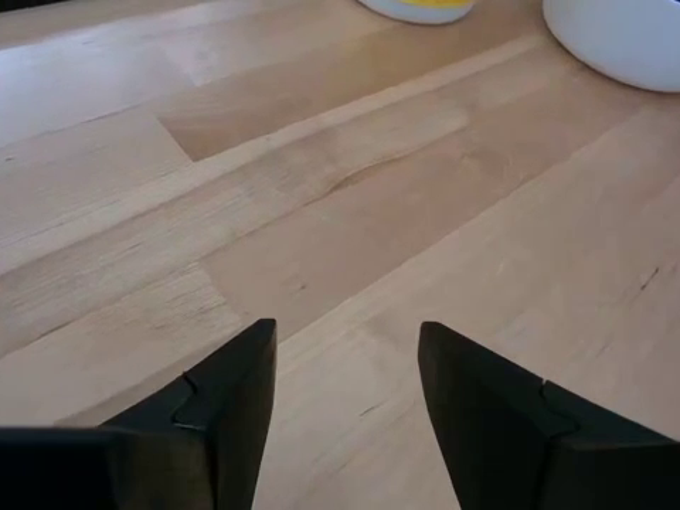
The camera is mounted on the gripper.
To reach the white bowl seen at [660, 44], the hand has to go right.
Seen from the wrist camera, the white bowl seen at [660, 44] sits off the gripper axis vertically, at eight centimetres up.
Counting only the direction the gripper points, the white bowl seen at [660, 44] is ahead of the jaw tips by twenty-two centimetres.
